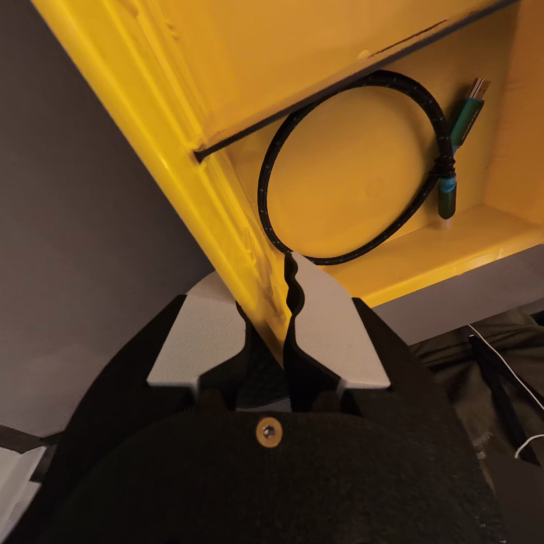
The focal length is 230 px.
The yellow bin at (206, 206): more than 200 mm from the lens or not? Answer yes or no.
No
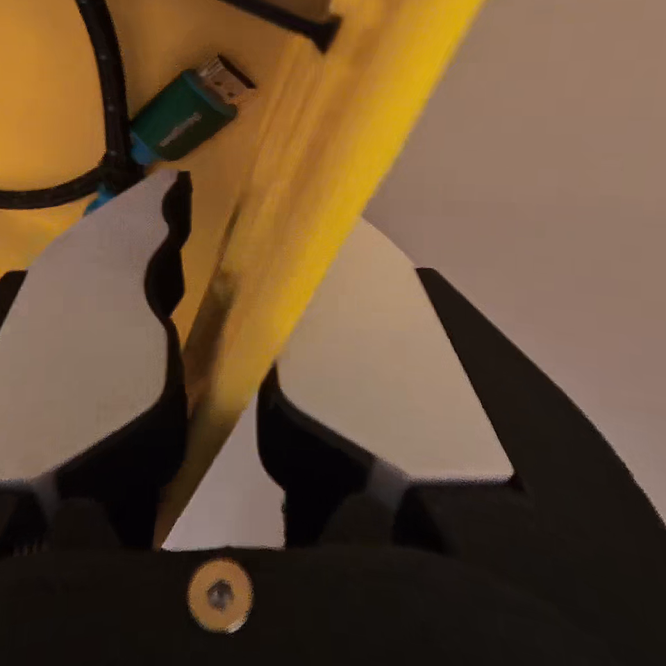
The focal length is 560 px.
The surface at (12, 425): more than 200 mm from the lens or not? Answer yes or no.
No
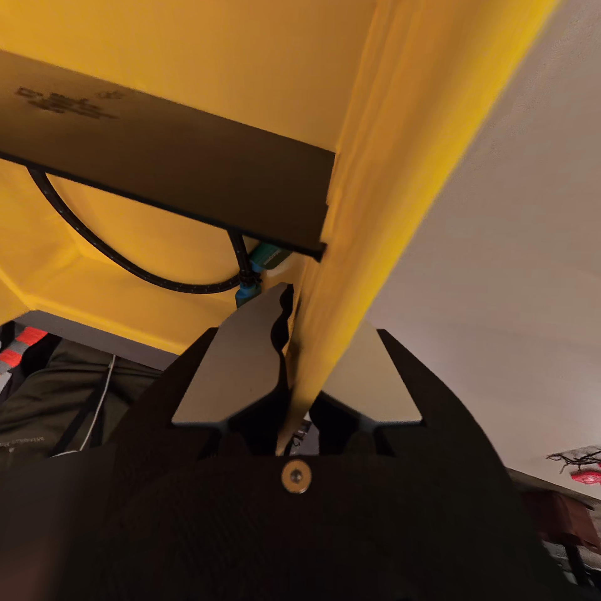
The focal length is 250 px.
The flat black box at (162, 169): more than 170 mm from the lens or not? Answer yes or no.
No
